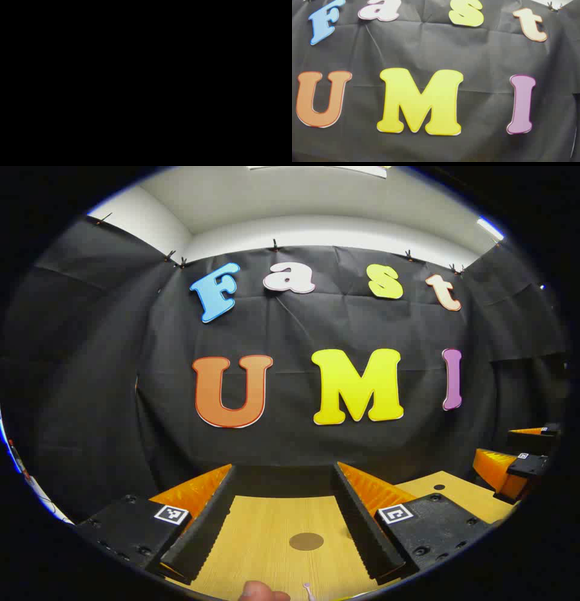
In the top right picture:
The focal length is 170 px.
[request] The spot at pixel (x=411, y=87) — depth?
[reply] 696 mm
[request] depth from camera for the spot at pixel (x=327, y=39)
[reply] 744 mm
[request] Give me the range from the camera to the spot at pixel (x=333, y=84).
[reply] 674 mm
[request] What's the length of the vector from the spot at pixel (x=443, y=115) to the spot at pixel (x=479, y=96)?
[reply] 189 mm
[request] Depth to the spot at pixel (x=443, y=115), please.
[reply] 673 mm
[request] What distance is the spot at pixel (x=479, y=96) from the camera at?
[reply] 720 mm
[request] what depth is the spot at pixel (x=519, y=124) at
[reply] 703 mm
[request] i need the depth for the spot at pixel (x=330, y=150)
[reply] 576 mm
